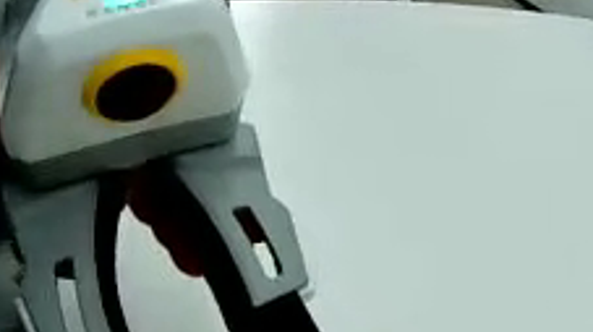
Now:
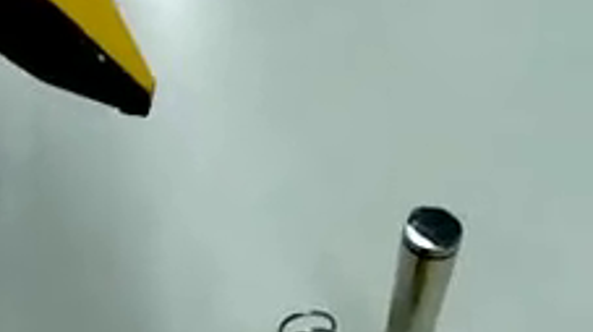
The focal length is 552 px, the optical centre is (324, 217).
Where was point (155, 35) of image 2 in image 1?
[276, 176]
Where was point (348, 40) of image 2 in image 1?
[417, 208]
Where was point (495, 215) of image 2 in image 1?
out of view
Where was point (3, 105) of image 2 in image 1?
hidden
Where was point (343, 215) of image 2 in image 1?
out of view
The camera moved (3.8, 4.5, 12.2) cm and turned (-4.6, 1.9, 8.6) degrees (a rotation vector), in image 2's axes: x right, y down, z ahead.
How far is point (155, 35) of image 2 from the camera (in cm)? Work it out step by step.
Same point in image 1: (276, 176)
Lens distortion: too large to triangulate
Estimated depth ≈ 28.7 cm
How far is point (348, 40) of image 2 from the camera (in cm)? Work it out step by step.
Same point in image 1: (417, 208)
Lens distortion: too large to triangulate
Estimated depth ≈ 27.9 cm
